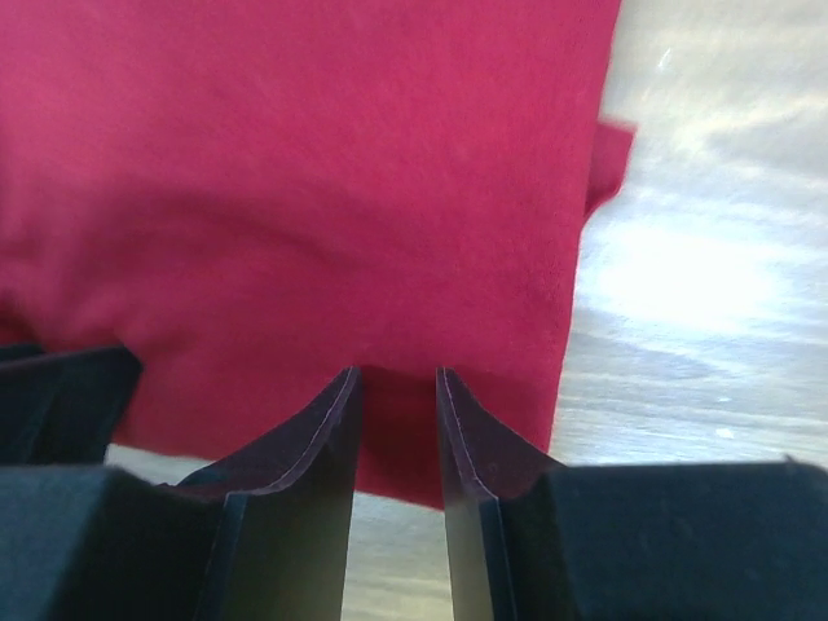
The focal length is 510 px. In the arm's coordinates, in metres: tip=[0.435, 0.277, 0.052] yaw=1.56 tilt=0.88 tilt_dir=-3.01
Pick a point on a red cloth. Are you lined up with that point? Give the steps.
Red cloth: pixel (268, 194)
Going straight down, the gripper lands at: (408, 373)
Offset right in the picture ~ -0.044 m
Offset up in the picture ~ 0.059 m
Picture right, in the arm's axes = (cos(yaw), sin(yaw)) = (cos(1.56), sin(1.56)) = (0.011, 1.000)
Picture up, in the arm's axes = (-sin(yaw), cos(yaw)) = (-1.000, 0.011)
Move = offset right * picture right + offset up * picture up = -0.044 * (0.011, 1.000) + 0.059 * (-1.000, 0.011) = (-0.059, -0.043) m
Target = tip + move = (0.435, 0.277) + (-0.059, -0.043) = (0.376, 0.234) m
Length of the move = sqrt((-0.059)**2 + (-0.043)**2) = 0.073 m
Lined up (within 0.02 m)? 0.073 >= 0.02, so no
